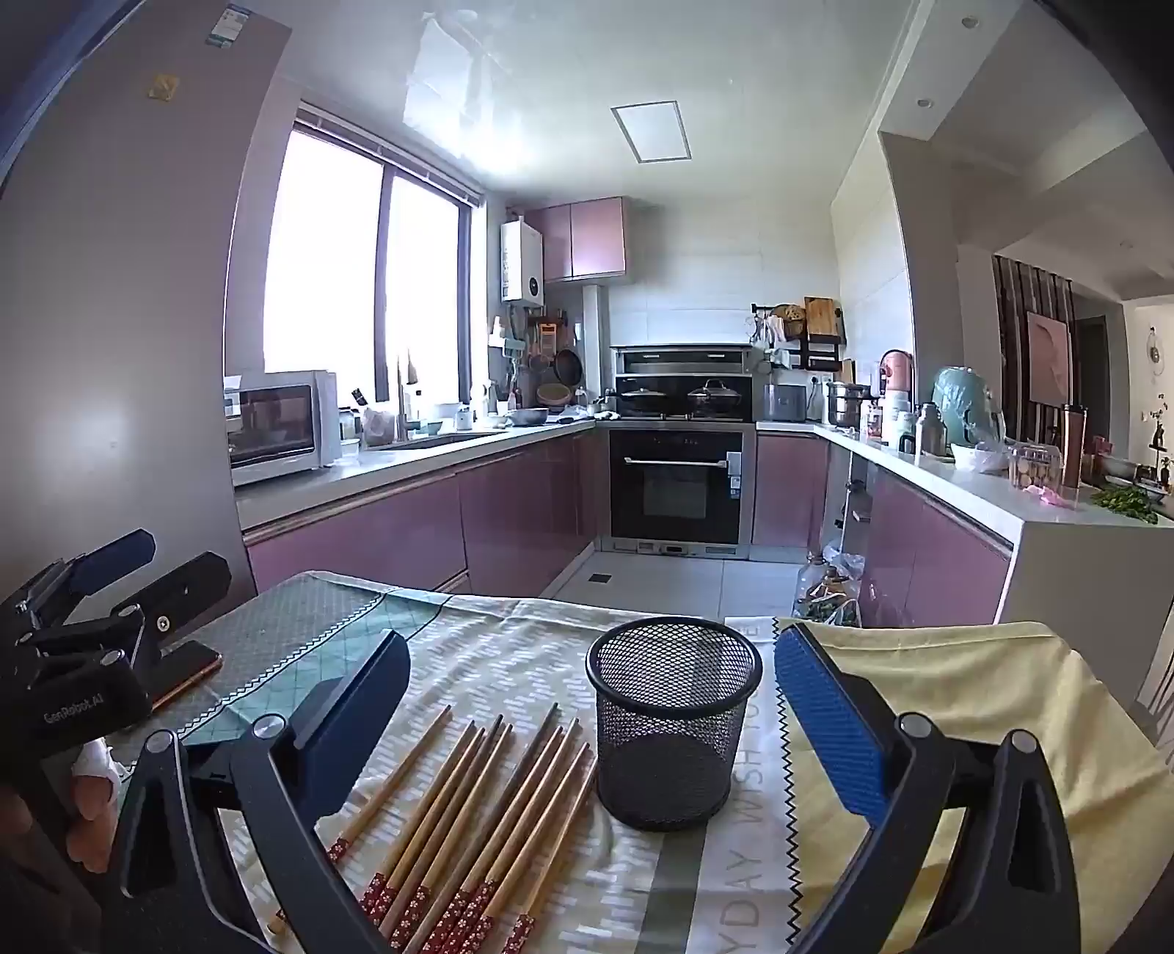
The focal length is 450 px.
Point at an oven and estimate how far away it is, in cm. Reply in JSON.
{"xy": [682, 478], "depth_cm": 256.0}
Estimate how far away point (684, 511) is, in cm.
260.6
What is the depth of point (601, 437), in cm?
262.6
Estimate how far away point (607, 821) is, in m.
0.217
